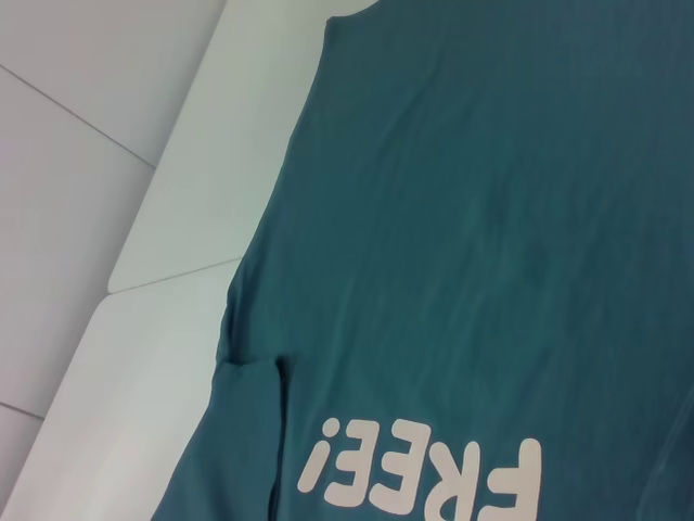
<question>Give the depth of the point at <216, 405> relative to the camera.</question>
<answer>Approx. 52.6 cm</answer>
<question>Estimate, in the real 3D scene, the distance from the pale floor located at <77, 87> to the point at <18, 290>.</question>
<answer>Approx. 30.0 cm</answer>
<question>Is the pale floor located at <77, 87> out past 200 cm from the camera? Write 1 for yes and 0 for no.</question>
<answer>0</answer>
